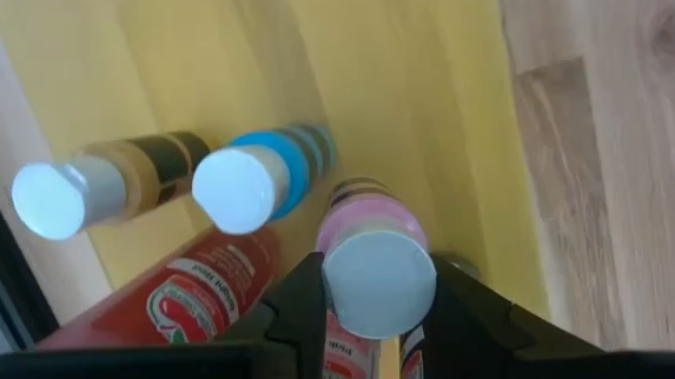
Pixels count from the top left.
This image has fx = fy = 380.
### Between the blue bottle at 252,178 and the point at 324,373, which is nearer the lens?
the blue bottle at 252,178

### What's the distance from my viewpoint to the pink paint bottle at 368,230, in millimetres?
around 89 mm

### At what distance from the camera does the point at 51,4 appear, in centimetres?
around 22 cm

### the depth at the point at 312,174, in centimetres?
around 15 cm

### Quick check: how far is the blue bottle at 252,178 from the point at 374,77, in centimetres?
around 11 cm

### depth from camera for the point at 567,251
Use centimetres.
around 21 cm

